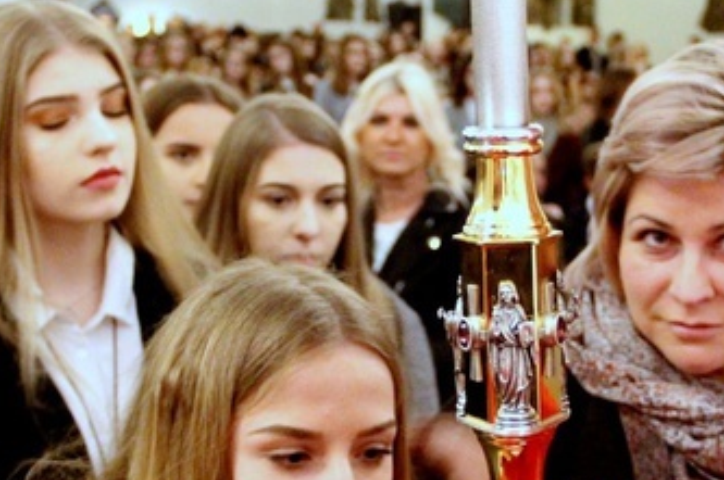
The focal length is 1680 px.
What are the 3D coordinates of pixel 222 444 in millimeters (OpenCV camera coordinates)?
(-190, 280, 2317)

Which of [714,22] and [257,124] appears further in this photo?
[714,22]

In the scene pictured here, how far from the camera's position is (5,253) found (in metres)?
2.97

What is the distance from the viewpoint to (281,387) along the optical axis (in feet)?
7.61

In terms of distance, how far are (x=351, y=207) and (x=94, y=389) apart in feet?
3.85

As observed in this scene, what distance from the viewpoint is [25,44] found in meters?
3.07

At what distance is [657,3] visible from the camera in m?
12.8

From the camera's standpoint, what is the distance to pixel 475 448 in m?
2.70

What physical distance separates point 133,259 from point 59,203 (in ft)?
0.70

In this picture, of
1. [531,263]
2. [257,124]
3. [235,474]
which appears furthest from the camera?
[257,124]

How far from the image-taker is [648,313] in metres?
2.60

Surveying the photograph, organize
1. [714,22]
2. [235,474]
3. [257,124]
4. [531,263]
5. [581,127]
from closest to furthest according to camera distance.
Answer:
[531,263] → [235,474] → [257,124] → [581,127] → [714,22]

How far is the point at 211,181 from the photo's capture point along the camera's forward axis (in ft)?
13.1

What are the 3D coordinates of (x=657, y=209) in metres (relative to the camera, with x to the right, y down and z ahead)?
(0.45, -0.05, 2.55)

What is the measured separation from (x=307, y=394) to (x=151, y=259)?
3.17 ft

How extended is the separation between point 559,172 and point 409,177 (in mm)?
2003

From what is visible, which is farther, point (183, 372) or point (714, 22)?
point (714, 22)

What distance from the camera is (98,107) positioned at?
123 inches

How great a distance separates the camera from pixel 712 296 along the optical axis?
99.6 inches

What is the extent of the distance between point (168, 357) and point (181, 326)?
0.06m

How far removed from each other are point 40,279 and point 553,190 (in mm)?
4518

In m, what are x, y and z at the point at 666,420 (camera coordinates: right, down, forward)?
(0.47, 0.28, 2.55)

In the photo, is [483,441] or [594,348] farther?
[594,348]
